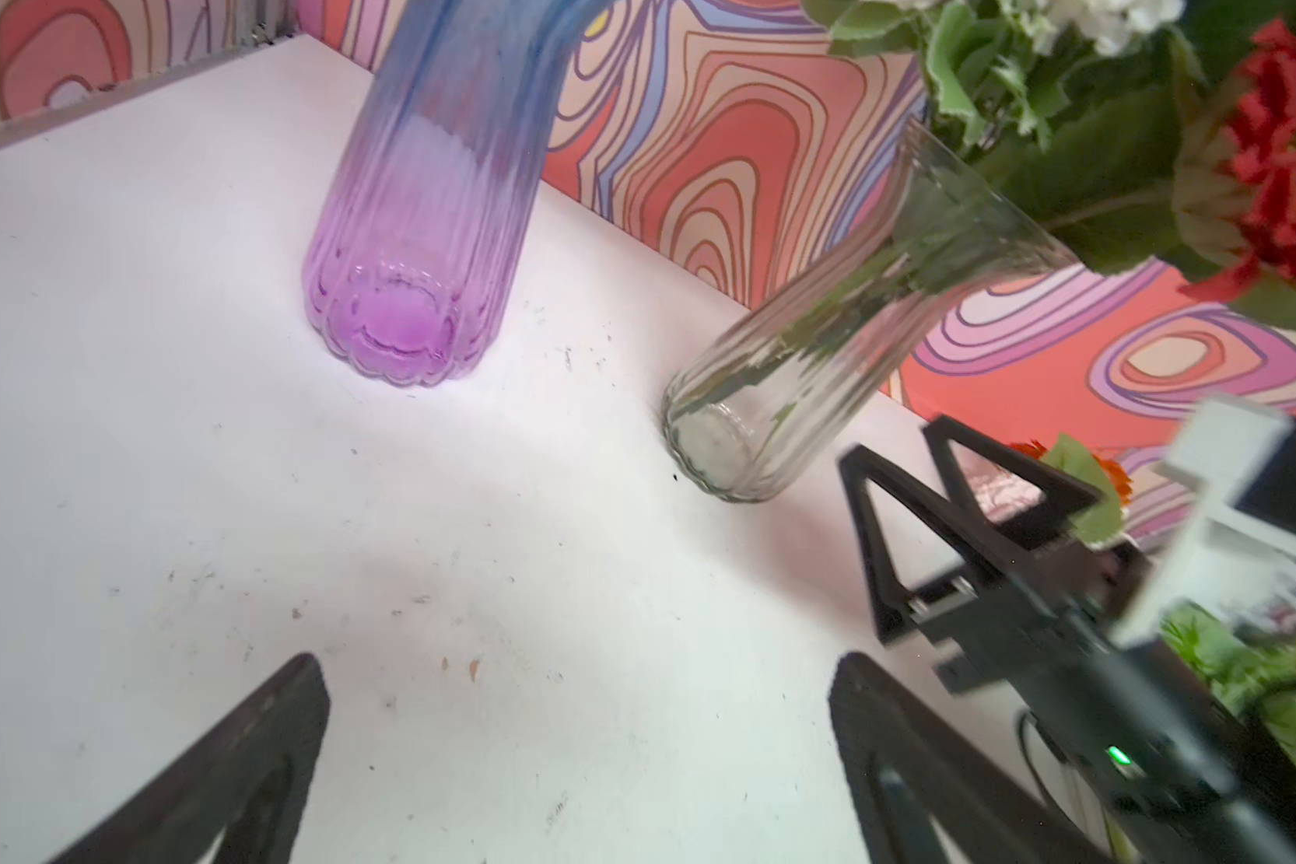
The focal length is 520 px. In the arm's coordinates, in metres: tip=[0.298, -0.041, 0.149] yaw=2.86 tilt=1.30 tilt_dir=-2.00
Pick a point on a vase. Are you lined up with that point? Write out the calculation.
Vase: at (768, 395)
Going straight down, the gripper lands at: (385, 811)
Offset right in the image ≈ 0.156 m
Offset up in the image ≈ 0.186 m
Image right, in the arm's axes = (cos(yaw), sin(yaw)) = (cos(2.86), sin(2.86)) = (-0.961, 0.278)
Image up, in the arm's axes = (-sin(yaw), cos(yaw)) = (-0.278, -0.961)
Move = offset right × image right + offset up × image up = 0.156 × (-0.961, 0.278) + 0.186 × (-0.278, -0.961) = (-0.202, -0.135) m
Goal = tip + move = (0.298, -0.041) + (-0.202, -0.135) = (0.096, -0.176) m
Length of the move = √((-0.202)² + (-0.135)²) = 0.243 m
Lined up (within 0.02 m)? 0.243 ≥ 0.02, so no
